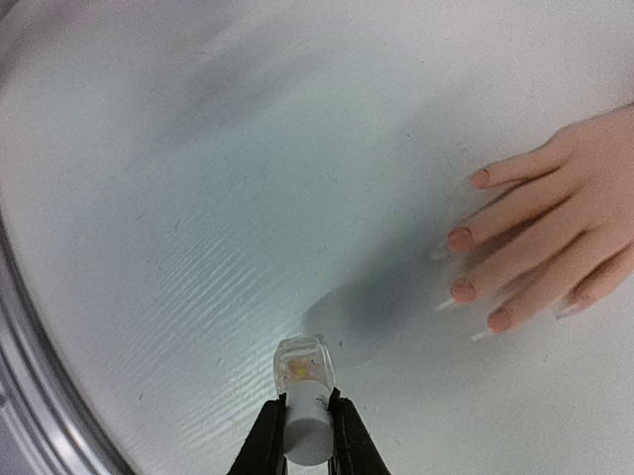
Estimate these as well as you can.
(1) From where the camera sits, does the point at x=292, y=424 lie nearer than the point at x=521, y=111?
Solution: yes
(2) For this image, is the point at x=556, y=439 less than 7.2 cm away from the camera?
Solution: no
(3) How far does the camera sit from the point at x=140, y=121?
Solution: approximately 19.0 cm
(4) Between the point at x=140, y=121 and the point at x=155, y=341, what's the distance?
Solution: approximately 13.5 cm
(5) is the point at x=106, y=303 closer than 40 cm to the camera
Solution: yes
